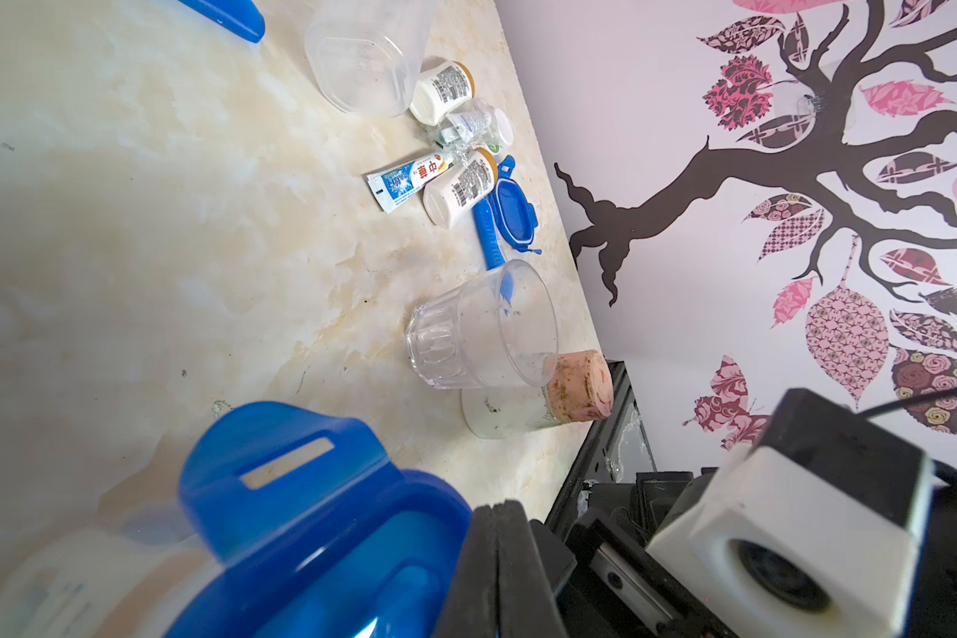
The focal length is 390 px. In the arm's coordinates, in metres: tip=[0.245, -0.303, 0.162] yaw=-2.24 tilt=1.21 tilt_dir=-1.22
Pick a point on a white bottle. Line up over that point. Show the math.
White bottle: pixel (454, 192)
Where the gripper would land: (212, 520)
Offset right in the picture ≈ 0.115 m
Offset up in the picture ≈ 0.241 m
Picture right, in the arm's axes = (cos(yaw), sin(yaw)) = (cos(-2.24), sin(-2.24)) = (-0.620, -0.784)
Picture up, in the arm's axes = (-sin(yaw), cos(yaw)) = (0.784, -0.620)
Move = offset right * picture right + offset up * picture up = 0.115 * (-0.620, -0.784) + 0.241 * (0.784, -0.620) = (0.118, -0.240) m
Target = tip + move = (0.245, -0.303) + (0.118, -0.240) = (0.363, -0.543) m
Distance to move = sqrt(0.118^2 + (-0.240)^2) = 0.267 m
Lined up already (within 0.02 m)? 0.267 >= 0.02, so no
